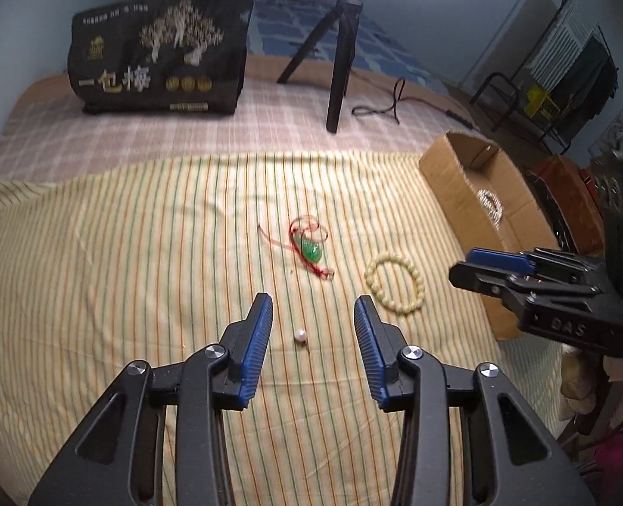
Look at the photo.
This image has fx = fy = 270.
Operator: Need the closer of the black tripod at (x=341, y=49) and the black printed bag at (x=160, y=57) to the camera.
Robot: The black printed bag is nearer.
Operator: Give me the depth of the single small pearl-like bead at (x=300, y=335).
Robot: The camera is 19.0 cm from the single small pearl-like bead at (x=300, y=335).
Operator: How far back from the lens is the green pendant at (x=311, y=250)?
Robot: 22.7 cm, roughly.
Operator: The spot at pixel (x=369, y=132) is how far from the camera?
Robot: Estimated at 33.4 cm.
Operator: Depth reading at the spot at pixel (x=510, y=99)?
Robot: 126.8 cm.
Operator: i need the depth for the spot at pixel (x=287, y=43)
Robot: Somewhere near 46.0 cm.
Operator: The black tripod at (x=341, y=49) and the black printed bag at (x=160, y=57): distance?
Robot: I'd say 21.1 cm.
